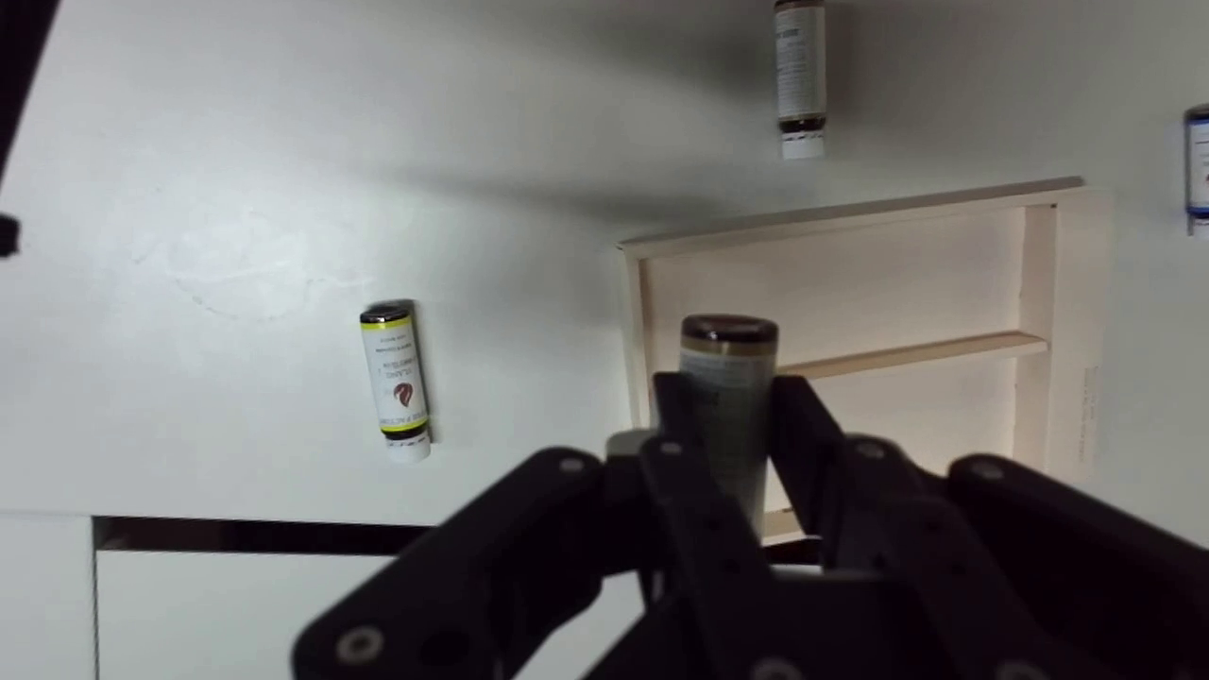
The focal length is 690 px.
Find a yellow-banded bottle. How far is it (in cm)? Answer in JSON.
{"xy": [395, 377], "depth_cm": 34.3}
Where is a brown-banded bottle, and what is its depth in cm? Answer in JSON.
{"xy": [801, 71], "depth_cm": 35.0}
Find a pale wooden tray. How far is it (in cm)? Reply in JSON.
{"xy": [1078, 330], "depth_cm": 41.5}
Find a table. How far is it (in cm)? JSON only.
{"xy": [235, 208], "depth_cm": 32.8}
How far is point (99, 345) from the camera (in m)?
0.330
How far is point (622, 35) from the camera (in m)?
0.344
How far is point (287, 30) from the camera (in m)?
0.314
